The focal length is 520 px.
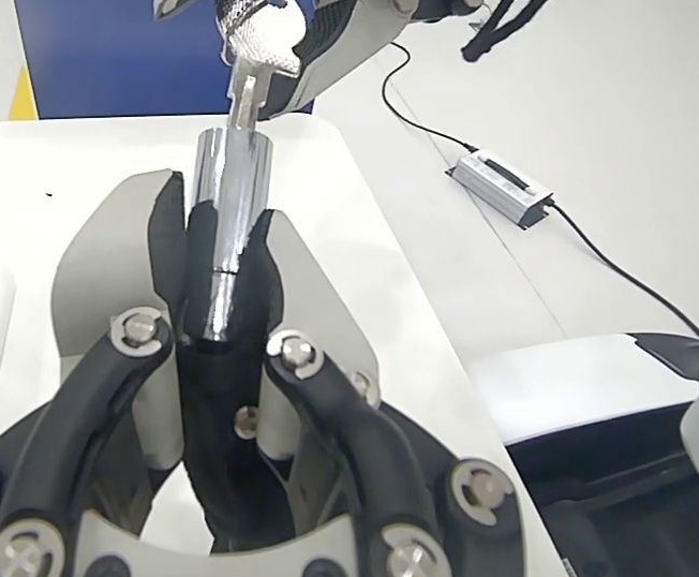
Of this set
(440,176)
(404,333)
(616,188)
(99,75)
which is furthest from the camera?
(616,188)

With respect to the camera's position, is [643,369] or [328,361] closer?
[328,361]

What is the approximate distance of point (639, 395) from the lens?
0.846 m

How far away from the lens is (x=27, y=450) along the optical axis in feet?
0.217

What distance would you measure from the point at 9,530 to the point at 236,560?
0.091 ft

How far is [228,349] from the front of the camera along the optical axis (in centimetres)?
10.6

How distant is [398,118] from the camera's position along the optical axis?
6.221ft

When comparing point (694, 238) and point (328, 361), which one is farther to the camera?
point (694, 238)

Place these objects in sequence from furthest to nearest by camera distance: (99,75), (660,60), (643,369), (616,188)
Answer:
1. (660,60)
2. (616,188)
3. (643,369)
4. (99,75)

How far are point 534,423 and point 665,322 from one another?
0.954 meters

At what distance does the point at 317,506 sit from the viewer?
0.284 feet

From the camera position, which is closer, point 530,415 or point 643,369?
point 530,415

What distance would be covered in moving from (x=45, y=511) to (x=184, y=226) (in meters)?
0.066

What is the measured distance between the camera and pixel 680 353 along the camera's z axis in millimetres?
944

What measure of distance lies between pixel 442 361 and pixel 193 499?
24.0 cm

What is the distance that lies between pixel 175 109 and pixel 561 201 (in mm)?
1430

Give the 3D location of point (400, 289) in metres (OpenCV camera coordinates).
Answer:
(0.048, 0.000, 0.528)

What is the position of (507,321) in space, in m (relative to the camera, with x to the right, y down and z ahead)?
(0.380, 0.075, 1.403)

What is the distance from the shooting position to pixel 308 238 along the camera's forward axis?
541 millimetres

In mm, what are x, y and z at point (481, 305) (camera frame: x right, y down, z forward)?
(324, 37, 1413)

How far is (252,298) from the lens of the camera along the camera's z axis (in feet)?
0.356

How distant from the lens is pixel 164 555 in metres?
0.061

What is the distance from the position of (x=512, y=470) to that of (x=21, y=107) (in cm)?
167.9
